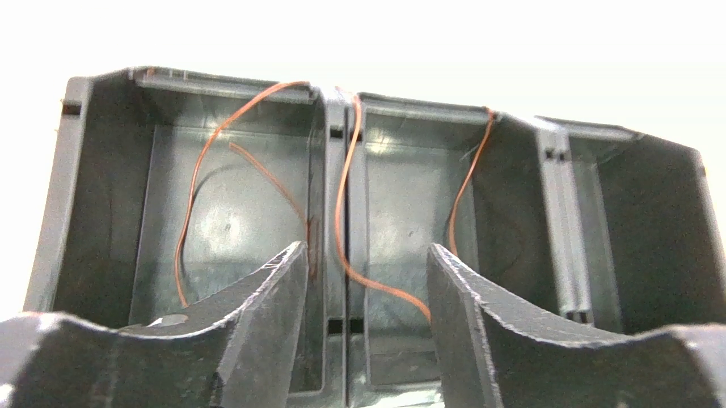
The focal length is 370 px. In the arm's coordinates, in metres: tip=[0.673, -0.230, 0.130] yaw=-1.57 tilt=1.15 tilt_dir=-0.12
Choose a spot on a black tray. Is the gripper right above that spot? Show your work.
Black tray: pixel (102, 187)
Spot straight below the gripper: (355, 259)
Offset right in the image ≈ -0.116 m
Offset up in the image ≈ 0.031 m
Image right, in the arm's axes = (cos(yaw), sin(yaw)) = (cos(-1.57), sin(-1.57)) = (0.001, -1.000)
Image up, in the arm's axes = (-sin(yaw), cos(yaw)) = (1.000, 0.001)
Move = offset right × image right + offset up × image up = -0.116 × (0.001, -1.000) + 0.031 × (1.000, 0.001) = (0.031, 0.116) m
Goal = tip + move = (0.673, -0.230) + (0.031, 0.116) = (0.704, -0.114) m
Distance to move = √(0.031² + 0.116²) = 0.120 m
Lined up (within 0.02 m)? 0.120 ≥ 0.02, so no
